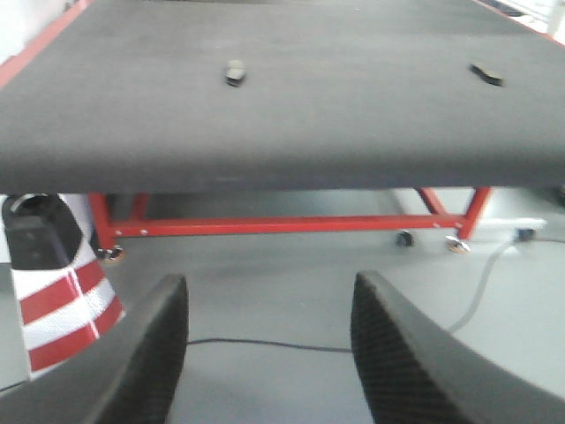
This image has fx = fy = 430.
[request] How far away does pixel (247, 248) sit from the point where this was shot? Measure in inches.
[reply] Estimated at 64 inches.
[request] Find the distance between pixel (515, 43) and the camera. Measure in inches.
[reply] Around 44 inches.
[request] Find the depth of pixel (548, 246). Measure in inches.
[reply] Roughly 68 inches.
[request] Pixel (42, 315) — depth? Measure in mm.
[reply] The depth is 798 millimetres.
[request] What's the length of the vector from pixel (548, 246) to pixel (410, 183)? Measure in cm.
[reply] Straight line: 144 centimetres.
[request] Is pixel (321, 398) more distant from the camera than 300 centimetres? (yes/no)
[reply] No.
